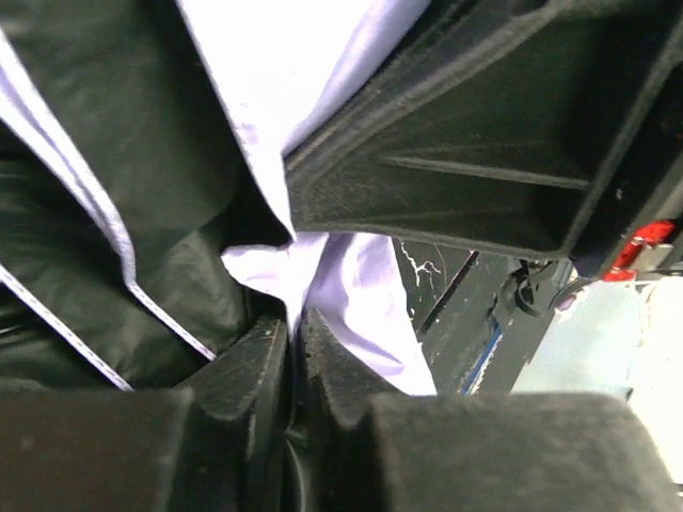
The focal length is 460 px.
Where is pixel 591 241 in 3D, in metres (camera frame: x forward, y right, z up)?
(0.115, 0.059, 0.003)

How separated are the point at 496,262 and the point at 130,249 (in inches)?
10.51

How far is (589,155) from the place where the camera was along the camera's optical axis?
4.10 inches

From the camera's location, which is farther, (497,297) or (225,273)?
(497,297)

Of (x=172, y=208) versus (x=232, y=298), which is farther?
(x=232, y=298)

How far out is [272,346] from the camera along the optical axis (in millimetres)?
106

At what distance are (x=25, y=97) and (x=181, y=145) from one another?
31mm

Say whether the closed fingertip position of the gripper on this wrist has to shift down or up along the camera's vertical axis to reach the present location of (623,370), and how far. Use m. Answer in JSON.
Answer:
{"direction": "down", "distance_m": 0.140}

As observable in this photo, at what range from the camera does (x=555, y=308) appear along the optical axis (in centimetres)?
41.1

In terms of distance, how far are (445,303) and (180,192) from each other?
0.20 m

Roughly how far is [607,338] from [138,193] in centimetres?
61.9

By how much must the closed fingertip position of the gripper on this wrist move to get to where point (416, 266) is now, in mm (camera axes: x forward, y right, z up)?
(89, 53, 14)

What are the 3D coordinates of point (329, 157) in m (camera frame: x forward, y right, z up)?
(0.108, -0.003, 0.023)

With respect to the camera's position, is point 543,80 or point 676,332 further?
point 676,332

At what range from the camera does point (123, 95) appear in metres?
0.07

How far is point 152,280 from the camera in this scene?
0.339ft

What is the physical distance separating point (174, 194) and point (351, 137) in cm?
4.1

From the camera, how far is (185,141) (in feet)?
0.28

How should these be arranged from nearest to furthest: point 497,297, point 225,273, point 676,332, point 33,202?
point 33,202 → point 225,273 → point 497,297 → point 676,332

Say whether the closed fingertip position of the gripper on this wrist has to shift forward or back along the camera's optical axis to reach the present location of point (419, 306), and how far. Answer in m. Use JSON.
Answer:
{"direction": "forward", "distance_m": 0.096}

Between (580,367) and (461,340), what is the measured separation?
0.28 meters

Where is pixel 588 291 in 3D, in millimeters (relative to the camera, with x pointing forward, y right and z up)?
(467, 238, -35)

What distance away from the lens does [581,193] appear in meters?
0.11

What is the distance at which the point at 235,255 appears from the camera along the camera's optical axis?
0.379 feet

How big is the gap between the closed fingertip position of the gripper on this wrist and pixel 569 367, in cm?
40.6

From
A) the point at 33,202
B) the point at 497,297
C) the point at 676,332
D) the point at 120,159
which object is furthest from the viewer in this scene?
the point at 676,332

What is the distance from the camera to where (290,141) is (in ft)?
0.34
